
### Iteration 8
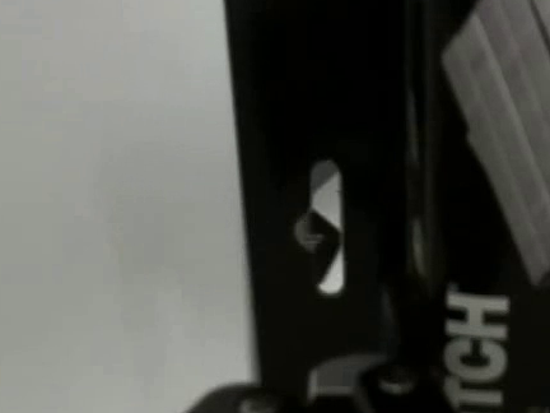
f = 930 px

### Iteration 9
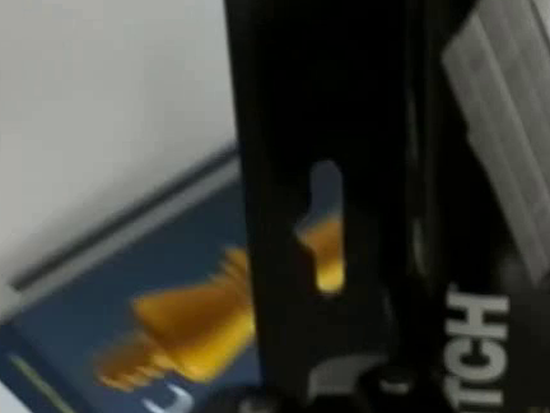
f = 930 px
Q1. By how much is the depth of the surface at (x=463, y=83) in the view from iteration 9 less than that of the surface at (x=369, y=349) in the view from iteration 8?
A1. 57mm

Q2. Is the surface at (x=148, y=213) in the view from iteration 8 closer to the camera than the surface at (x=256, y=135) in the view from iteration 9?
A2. no

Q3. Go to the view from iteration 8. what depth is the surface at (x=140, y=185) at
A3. 296mm

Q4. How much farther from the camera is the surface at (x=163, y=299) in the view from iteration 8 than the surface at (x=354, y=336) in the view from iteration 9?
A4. 137mm

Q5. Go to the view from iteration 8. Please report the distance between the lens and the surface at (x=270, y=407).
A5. 118mm

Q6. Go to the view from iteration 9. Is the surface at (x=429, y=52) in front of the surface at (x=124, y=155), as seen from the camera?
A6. yes

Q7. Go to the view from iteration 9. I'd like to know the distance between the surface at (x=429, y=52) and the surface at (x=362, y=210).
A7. 48mm

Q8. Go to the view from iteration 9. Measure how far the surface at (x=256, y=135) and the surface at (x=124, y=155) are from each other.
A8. 196mm

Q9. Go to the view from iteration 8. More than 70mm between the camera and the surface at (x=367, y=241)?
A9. yes

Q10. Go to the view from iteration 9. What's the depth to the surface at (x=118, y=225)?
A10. 360mm

